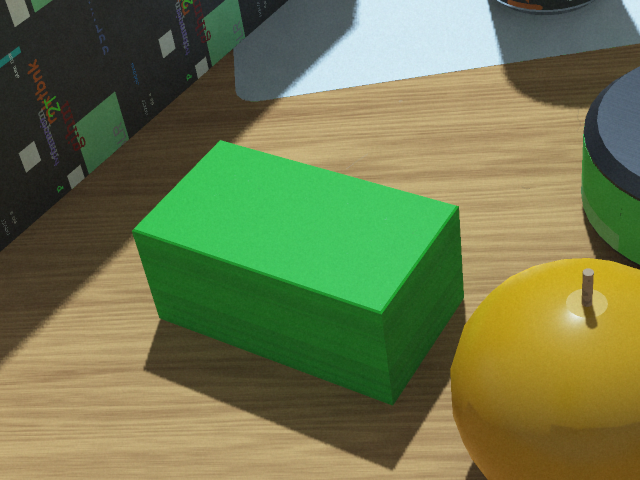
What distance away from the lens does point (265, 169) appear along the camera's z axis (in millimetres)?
358

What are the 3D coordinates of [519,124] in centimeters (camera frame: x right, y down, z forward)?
(7.4, -4.3, 42.3)

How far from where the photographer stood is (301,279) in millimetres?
319

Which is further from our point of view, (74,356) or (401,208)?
(74,356)

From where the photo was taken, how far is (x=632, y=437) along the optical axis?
25.8 cm

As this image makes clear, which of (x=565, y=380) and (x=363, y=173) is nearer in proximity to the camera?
(x=565, y=380)

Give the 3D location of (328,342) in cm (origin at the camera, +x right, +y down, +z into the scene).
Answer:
(0.2, 2.9, 32.8)

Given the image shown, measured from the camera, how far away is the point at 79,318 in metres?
0.376

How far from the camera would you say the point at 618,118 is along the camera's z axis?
362 mm

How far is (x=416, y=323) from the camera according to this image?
0.330m

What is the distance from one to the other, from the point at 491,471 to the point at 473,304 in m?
0.088

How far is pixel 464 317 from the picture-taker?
0.355 metres

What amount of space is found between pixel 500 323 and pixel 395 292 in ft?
0.142

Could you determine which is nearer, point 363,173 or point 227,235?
point 227,235

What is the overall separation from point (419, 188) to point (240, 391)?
0.105m

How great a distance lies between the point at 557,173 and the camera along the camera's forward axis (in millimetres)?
400

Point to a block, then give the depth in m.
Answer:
(305,267), 0.323 m

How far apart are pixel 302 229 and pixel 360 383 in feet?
0.158
